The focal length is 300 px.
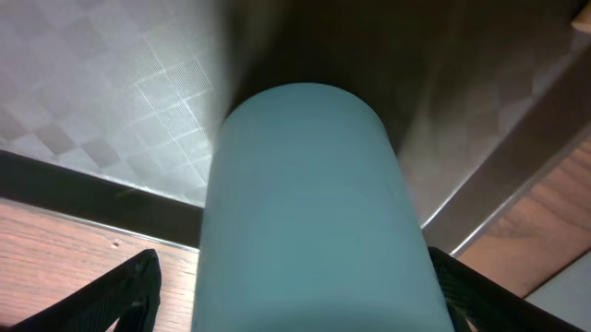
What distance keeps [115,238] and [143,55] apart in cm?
10.2

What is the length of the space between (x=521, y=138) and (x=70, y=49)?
175mm

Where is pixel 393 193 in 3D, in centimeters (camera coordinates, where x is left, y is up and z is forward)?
(-2.8, -0.8, 8.3)

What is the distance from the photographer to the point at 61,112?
0.11 meters

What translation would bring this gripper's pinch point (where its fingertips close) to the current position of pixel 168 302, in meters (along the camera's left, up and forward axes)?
(0.081, -0.054, 0.099)

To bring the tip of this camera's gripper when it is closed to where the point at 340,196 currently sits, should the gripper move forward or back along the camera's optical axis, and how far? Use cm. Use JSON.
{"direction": "back", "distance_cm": 2.3}

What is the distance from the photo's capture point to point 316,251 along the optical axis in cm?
6.1

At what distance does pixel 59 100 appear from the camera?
0.11 meters

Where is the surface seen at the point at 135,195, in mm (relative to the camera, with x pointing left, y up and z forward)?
(72, -14, 136)

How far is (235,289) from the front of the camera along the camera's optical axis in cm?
6.0

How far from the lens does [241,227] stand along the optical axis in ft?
0.23

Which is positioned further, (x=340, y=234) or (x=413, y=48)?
(x=413, y=48)

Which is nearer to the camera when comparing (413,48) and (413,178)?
(413,48)

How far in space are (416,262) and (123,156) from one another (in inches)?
4.66

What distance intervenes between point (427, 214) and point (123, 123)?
0.14 meters

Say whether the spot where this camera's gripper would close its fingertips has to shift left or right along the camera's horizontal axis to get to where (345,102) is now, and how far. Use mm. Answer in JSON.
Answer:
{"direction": "right", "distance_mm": 19}

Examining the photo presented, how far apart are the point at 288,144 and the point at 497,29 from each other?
85 mm

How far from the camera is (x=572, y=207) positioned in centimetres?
15.5

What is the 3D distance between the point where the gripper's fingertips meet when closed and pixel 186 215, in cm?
6.9

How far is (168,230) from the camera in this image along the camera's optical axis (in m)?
0.14

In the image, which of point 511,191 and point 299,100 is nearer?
point 299,100

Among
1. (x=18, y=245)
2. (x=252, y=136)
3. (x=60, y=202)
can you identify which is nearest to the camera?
(x=252, y=136)

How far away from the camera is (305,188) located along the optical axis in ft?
0.24

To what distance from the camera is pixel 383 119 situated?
121mm

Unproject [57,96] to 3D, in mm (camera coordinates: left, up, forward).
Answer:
(88, 26, 111)

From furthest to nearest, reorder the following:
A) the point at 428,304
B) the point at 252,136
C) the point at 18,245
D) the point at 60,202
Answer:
the point at 18,245
the point at 60,202
the point at 252,136
the point at 428,304
